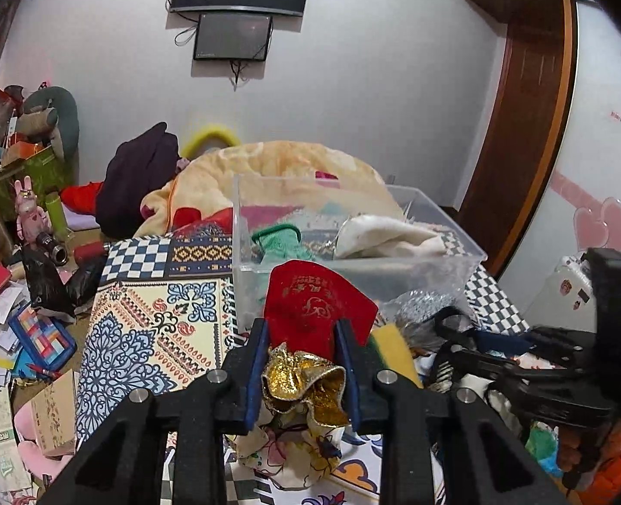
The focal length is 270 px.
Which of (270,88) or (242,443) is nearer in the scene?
(242,443)

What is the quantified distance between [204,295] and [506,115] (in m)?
2.460

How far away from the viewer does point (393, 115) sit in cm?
160.5

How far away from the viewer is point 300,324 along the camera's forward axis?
128 mm

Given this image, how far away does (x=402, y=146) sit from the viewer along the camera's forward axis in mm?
1774

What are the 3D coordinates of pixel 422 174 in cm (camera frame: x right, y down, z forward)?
(92.0, -63.9, 198.4)

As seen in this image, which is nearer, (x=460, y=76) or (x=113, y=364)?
(x=113, y=364)

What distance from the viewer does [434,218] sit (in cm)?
32.2

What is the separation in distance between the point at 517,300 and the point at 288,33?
1969 mm

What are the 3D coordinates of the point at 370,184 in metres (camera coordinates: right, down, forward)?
(0.079, -0.090, 0.339)

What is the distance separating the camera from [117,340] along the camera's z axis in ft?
0.595

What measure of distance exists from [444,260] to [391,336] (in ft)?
0.290

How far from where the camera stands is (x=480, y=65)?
4.754 feet

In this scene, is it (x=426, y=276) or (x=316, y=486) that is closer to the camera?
(x=316, y=486)

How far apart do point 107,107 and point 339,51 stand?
4.607 ft

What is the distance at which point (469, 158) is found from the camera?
6.580ft

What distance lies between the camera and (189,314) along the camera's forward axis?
8.74 inches

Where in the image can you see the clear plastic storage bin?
[454, 257]
